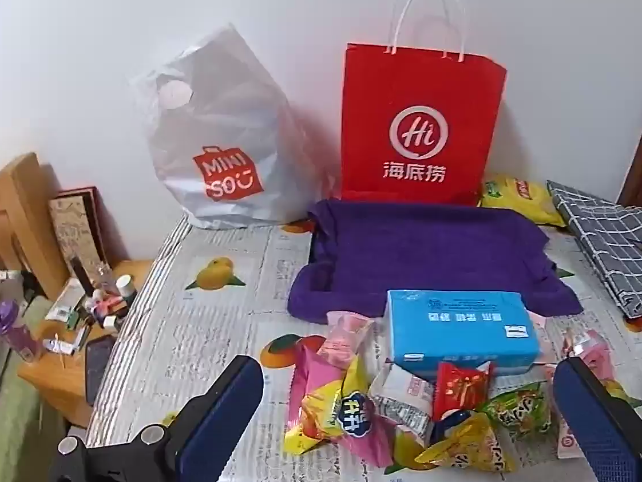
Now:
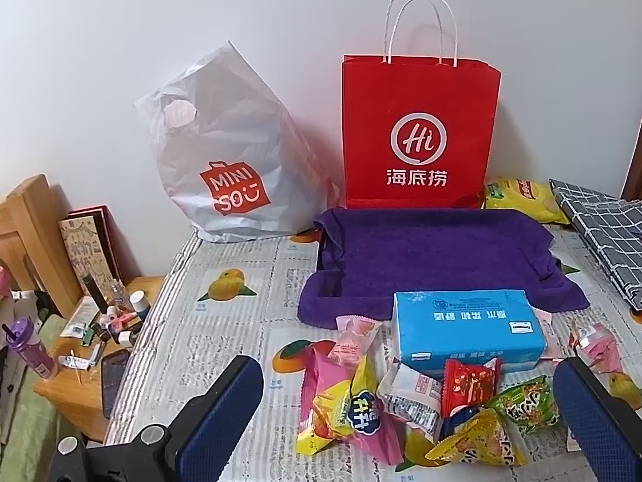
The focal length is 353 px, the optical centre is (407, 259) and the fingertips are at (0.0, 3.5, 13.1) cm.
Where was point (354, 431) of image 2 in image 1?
[344, 433]
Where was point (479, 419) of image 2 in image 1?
[471, 424]
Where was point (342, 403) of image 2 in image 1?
[332, 404]
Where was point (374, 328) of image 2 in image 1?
[366, 326]
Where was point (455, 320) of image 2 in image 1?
[449, 321]
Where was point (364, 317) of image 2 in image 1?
[355, 313]
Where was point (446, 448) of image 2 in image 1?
[436, 452]
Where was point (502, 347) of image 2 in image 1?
[496, 350]
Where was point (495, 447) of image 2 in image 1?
[487, 453]
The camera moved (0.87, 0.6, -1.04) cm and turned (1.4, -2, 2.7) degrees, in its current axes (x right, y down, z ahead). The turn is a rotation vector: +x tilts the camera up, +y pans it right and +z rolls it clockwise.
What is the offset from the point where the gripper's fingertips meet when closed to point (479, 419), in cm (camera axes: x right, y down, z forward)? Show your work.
Match in image 1: (471, 424)
Lens distortion: large, but it has little effect on this depth
With the camera's turn undone = (471, 424) rotated by (-1.4, 2, -2.7) degrees = (493, 432)
Parallax in x = 493 - 479 = 14 px
Pixels from centre = 493 - 407 = 86 px
Depth = (focal length · move right - pixels from centre · move ahead) / parallax = (353 · 0.87 - 86 · (-1.04)) / 14 = (307.11 - (-89.44)) / 14 = 396.55 / 14 = 28.3 cm
Right of the camera ≈ 6.3 cm
Down from the camera ≈ 14.1 cm
Offset = (right, down, depth) - fingertips = (6.3, 14.1, 28.3) - (0.0, 3.5, 13.1) = (6.3, 10.6, 15.2) cm
Between the fingers? no
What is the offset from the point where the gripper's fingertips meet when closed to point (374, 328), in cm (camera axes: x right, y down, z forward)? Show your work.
Match in image 1: (366, 326)
Lens distortion: small
With the camera's turn undone = (366, 326) rotated by (-1.4, 2, -2.7) degrees = (382, 336)
Parallax in x = 382 - 374 = 8 px, too small to triangulate
Depth by eye ≈ 38.2 cm
Right of the camera ≈ -3.7 cm
Down from the camera ≈ 7.7 cm
Offset = (right, down, depth) - fingertips = (-3.7, 7.7, 38.2) - (0.0, 3.5, 13.1) = (-3.7, 4.2, 25.1) cm
Between the fingers? no
